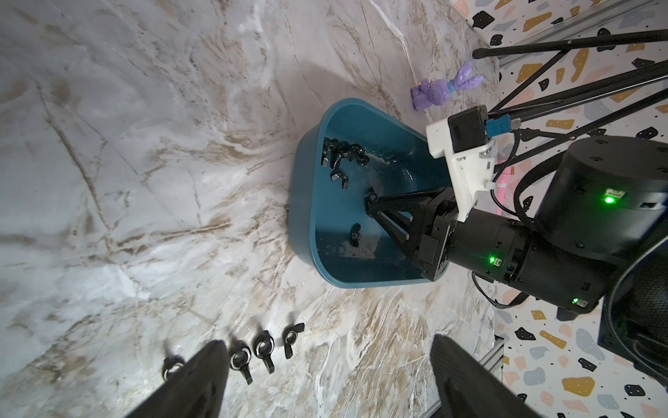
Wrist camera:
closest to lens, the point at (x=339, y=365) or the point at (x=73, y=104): the point at (x=73, y=104)
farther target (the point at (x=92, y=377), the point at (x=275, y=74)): the point at (x=275, y=74)
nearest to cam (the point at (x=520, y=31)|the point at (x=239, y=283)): the point at (x=239, y=283)
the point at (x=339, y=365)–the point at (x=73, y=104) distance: 33.0 centimetres
